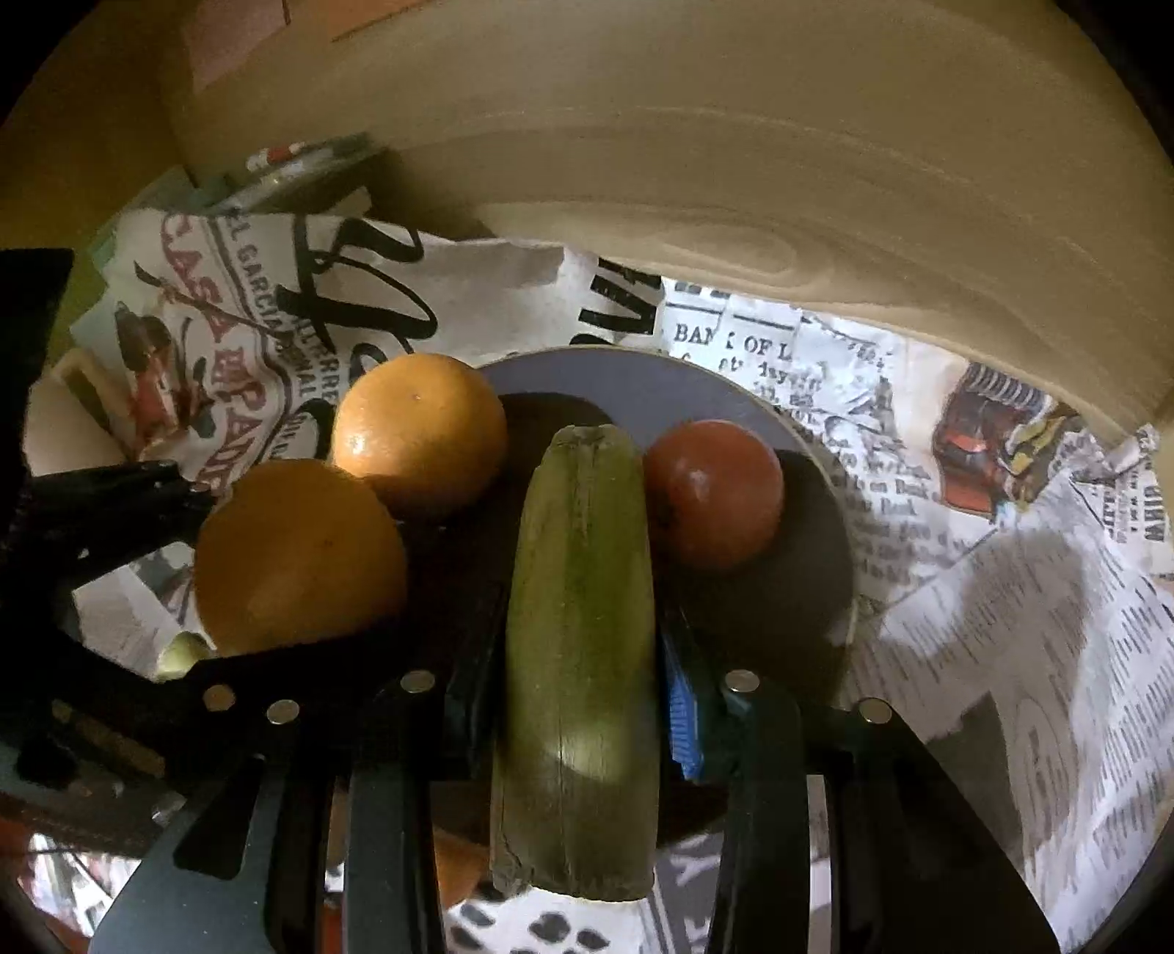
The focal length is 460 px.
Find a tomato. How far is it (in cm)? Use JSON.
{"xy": [711, 475], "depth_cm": 12.2}
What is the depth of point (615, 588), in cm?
9.6
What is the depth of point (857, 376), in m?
0.193
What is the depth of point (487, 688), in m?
0.081
